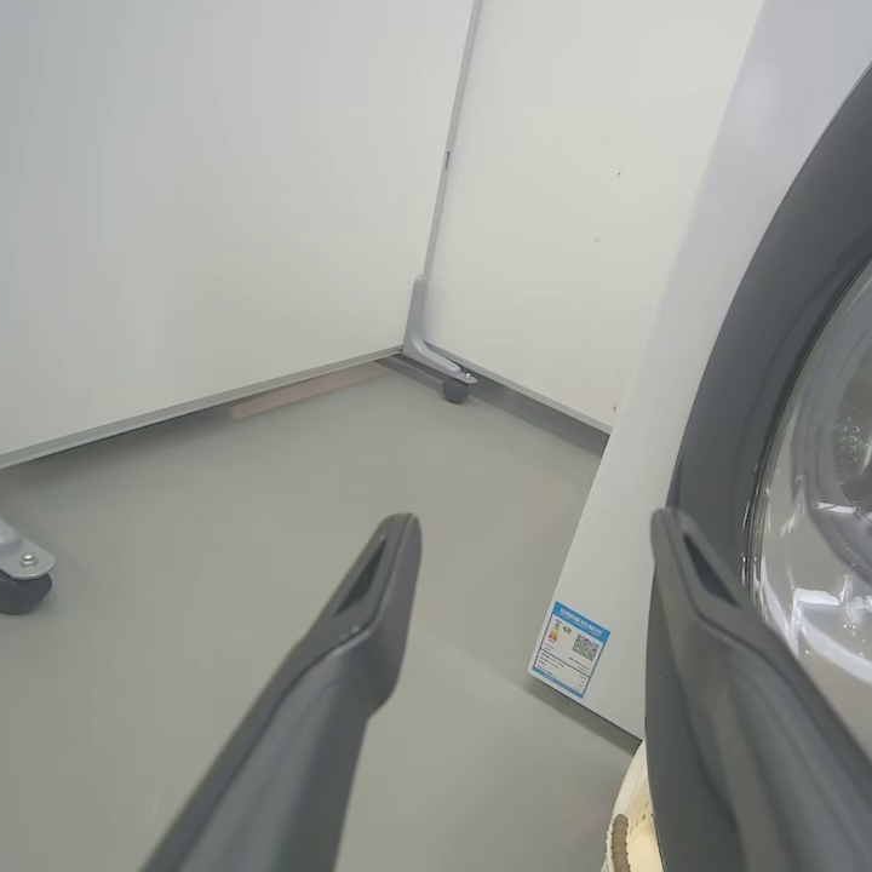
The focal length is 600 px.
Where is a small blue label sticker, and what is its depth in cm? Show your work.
Pixel: (573, 648)
Edges: (540, 639), (597, 663)
Apparent span = √((597 − 540)² + (663 − 639)²) = 62 px
Actual span ≈ 6.1 cm
Depth = focal length × actual span / apparent span = 600 × 6.1 / 62 = 59.0 cm
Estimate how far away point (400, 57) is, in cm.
93.6
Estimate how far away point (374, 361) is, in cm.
133.9
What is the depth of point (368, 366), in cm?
130.9
